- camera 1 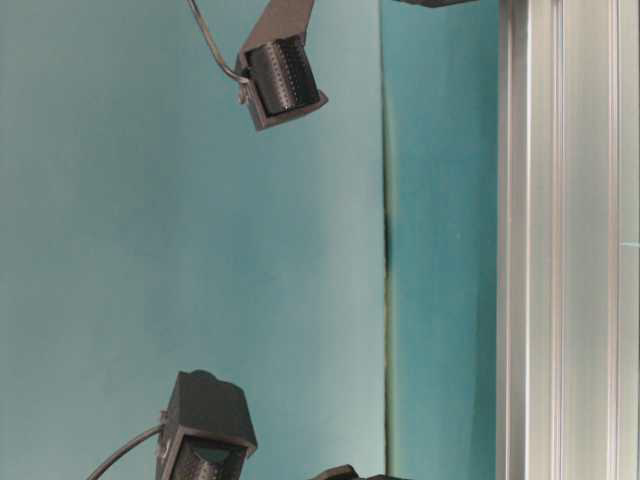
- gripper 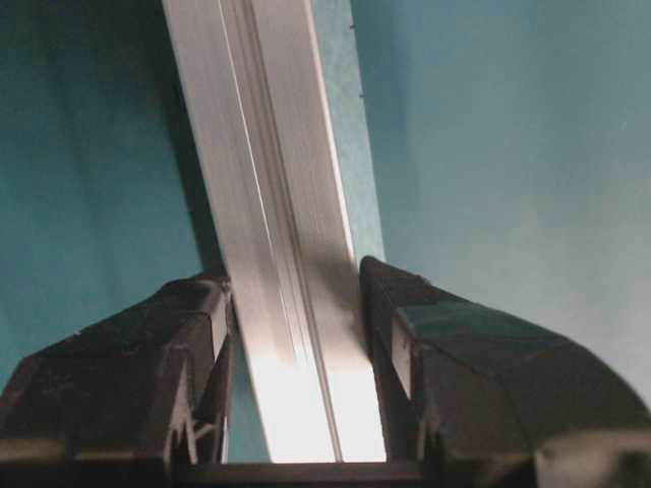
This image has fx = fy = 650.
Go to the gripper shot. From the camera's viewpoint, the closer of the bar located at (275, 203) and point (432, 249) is the bar located at (275, 203).
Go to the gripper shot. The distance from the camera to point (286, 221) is 146 millimeters.
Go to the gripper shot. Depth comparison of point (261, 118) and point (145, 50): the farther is point (145, 50).
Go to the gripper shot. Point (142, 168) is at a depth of 199 millimeters.
